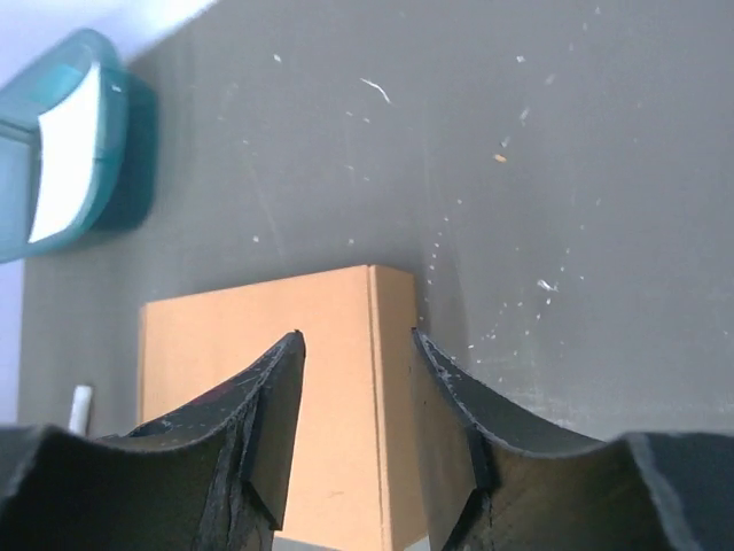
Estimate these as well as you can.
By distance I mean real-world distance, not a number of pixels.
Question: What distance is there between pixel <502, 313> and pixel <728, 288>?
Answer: 12.5 cm

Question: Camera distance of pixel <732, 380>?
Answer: 23.9 cm

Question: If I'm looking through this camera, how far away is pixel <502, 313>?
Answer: 30.8 cm

